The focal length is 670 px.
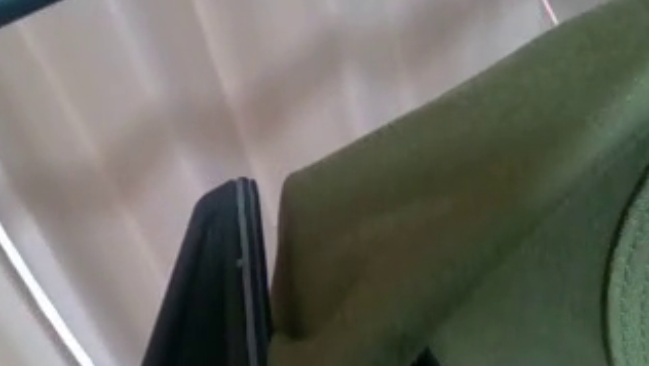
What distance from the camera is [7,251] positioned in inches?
21.63

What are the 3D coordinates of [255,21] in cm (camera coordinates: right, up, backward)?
(-5.9, 13.4, -56.8)

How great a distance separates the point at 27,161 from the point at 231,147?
0.180 metres

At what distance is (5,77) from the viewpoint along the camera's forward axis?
1.608ft

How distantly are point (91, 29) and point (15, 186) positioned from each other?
0.475 feet

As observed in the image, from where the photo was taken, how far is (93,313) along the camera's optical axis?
24.33 inches

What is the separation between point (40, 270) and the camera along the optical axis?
22.54 inches

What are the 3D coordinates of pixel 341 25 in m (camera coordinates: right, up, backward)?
(0.013, 0.138, -0.611)

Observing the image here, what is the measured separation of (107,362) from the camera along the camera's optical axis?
0.650 metres

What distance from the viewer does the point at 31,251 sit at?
22.10 inches

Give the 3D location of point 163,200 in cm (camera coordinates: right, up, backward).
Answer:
(-14.7, -1.5, -59.7)

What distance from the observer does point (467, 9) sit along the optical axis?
0.663m

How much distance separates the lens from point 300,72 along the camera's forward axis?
0.612 meters

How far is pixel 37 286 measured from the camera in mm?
579

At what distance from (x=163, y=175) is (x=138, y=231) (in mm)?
59
